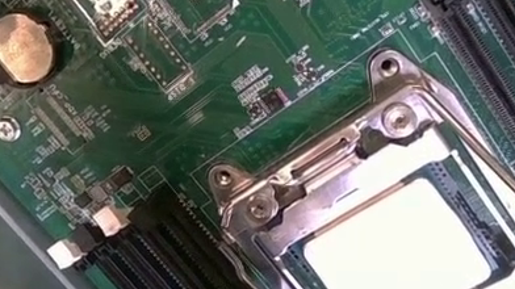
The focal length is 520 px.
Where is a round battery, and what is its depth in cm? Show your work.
Location: (22, 47)
Edge pixels: (21, 13), (21, 83)
Size in pixels = 83 − 13 = 70 px
Actual size ≈ 2.0 cm
Distance = focal length × actual size / size in pixels = 520 × 2.0 / 70 = 14.9 cm
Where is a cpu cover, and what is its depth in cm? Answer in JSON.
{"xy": [368, 146], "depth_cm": 14.2}
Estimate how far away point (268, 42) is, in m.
0.140
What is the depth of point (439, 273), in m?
0.148
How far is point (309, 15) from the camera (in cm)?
13.5
